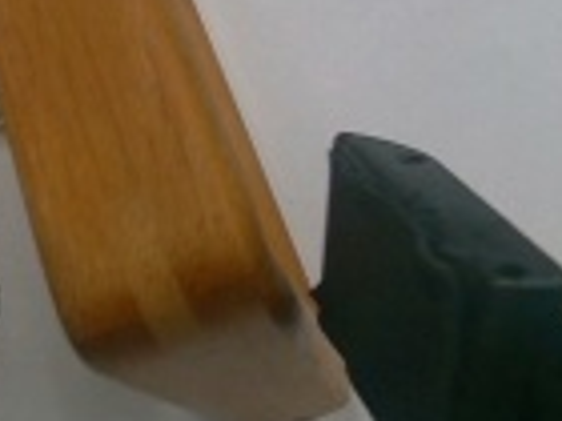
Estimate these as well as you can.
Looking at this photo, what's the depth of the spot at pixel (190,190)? Depth: 0.082 m.
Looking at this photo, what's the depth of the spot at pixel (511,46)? Depth: 0.259 m.
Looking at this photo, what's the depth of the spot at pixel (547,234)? Depth: 0.236 m.
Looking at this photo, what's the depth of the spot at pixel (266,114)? Depth: 0.227 m.
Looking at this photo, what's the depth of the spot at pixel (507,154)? Depth: 0.243 m.
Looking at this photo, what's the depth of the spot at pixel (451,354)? Depth: 0.079 m.
